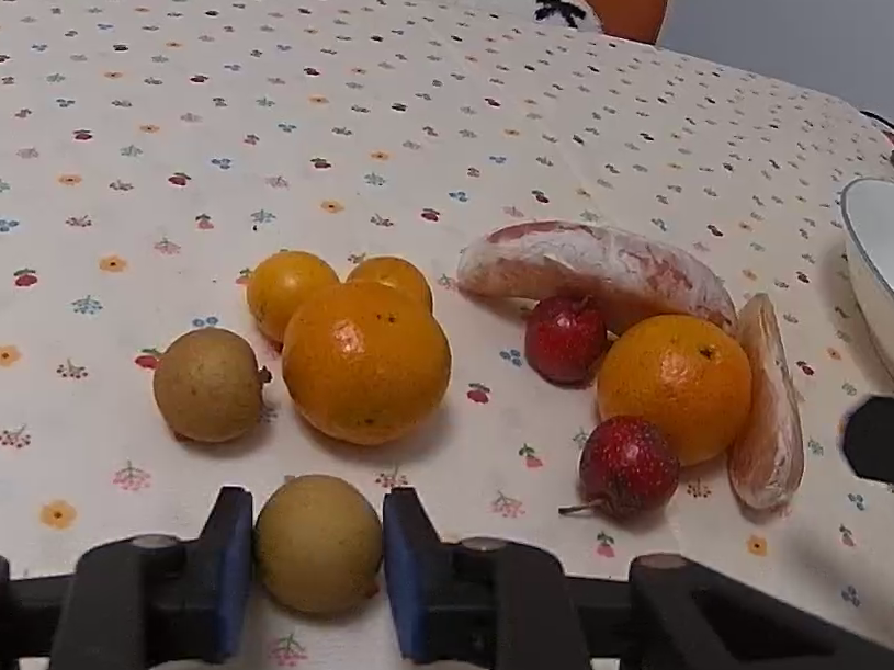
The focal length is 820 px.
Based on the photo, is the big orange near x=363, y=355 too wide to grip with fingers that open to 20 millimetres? yes
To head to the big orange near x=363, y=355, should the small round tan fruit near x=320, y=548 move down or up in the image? up
